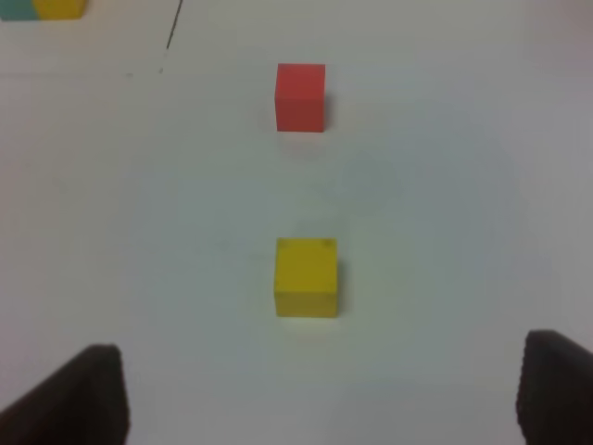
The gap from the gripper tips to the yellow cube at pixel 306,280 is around 0.23m.
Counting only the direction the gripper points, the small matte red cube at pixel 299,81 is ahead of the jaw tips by 0.37m.
